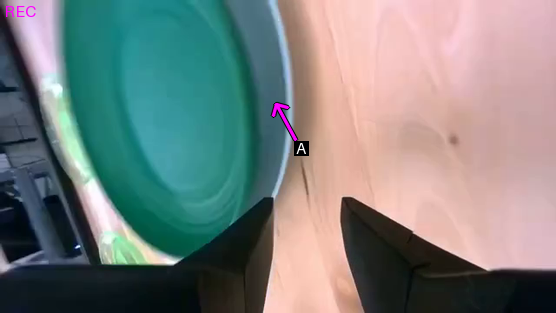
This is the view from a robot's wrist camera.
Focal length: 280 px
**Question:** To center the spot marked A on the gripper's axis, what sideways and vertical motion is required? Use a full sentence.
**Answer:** In its own frame, the gripper should go toward the spot marked A by 1.3 centimeters to the left and 2.8 centimeters up.

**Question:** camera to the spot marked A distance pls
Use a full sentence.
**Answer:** The z-distance from the camera to the spot marked A is 16.8 centimeters.

